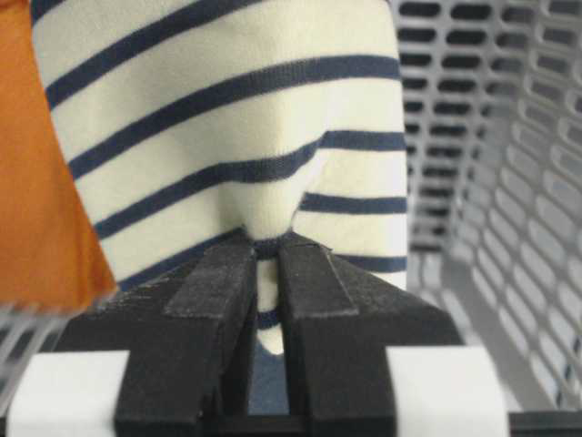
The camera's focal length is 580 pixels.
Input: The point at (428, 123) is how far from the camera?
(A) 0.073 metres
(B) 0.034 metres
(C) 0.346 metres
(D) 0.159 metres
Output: (C)
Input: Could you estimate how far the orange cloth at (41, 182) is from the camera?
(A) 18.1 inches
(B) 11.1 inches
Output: (B)
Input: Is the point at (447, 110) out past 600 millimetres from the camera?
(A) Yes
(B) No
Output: (B)
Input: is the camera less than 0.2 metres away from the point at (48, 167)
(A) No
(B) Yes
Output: (A)
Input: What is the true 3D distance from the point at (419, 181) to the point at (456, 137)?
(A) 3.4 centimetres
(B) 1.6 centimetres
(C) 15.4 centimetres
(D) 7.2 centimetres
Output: (A)
